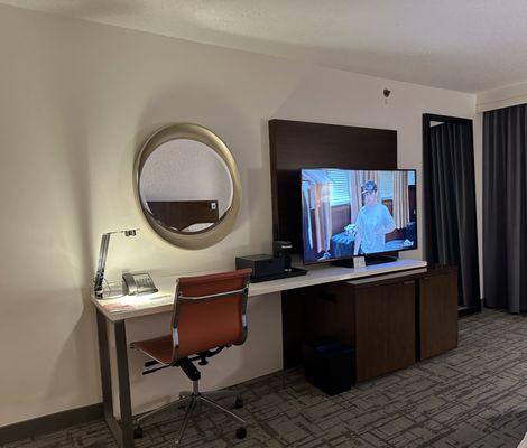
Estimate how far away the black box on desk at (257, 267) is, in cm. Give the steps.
Edges: (235, 268), (283, 262)
Real size parallel to the image plane ≈ 32.0 cm
Size in pixels = √((283 − 235)² + (268 − 262)²) = 48 px
Focal length ≈ 410 px
Distance = focal length × real size / size in pixels = 410 × 32.0 / 48 = 273.3 cm
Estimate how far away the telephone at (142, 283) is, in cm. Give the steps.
Edges: (122, 290), (158, 289)
Real size parallel to the image plane ≈ 20.9 cm
Size in pixels = √((158 − 122)² + (290 − 289)²) = 36 px
Distance = focal length × real size / size in pixels = 410 × 20.9 / 36 = 238.0 cm
